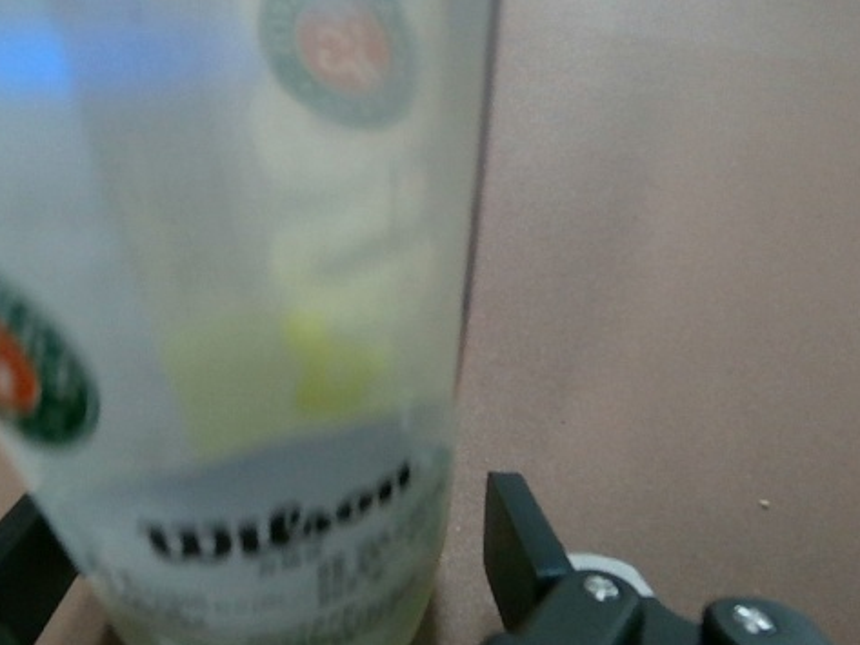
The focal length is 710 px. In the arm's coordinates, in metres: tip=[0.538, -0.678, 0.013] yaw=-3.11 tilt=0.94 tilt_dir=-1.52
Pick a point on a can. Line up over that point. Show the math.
Can: pixel (253, 264)
Where the gripper would land: (286, 519)
Offset right in the picture ≈ 0.005 m (measured parallel to the ground, though from here the point appears left of the landing spot)
Offset up in the picture ≈ -0.019 m (measured parallel to the ground, though from here the point appears above the landing spot)
Picture right, in the arm's axes = (cos(yaw), sin(yaw)) = (cos(-3.11), sin(-3.11)) = (-1.000, -0.032)
Picture up, in the arm's axes = (-sin(yaw), cos(yaw)) = (0.032, -1.000)
Move = offset right × picture right + offset up × picture up = 0.005 × (-1.000, -0.032) + (-0.019) × (0.032, -1.000) = (-0.006, 0.019) m
Target = tip + move = (0.538, -0.678) + (-0.006, 0.019) = (0.532, -0.659) m
Length of the move = √((-0.006)² + 0.019²) = 0.01992 m
Lined up before moving (within 0.02 m)? 0.01992 < 0.02, so yes
